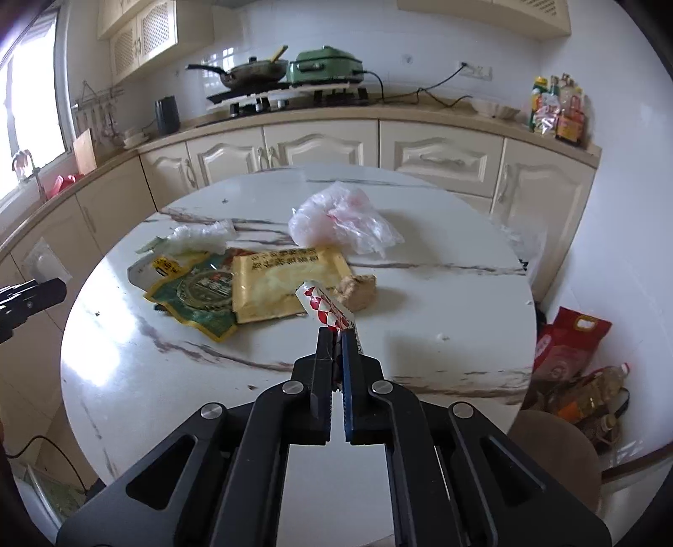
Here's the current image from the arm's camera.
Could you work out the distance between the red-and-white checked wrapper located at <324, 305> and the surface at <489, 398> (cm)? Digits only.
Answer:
12.1
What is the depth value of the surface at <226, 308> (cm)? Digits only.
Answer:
19.2
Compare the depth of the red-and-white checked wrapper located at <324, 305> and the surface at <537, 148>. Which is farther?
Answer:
surface at <537, 148>
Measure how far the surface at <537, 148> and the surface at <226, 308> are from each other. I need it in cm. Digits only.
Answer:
91.5
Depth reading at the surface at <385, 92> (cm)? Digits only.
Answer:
104.0
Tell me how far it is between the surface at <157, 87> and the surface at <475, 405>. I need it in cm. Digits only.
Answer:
223.4
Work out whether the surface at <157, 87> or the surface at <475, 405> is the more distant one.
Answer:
surface at <157, 87>
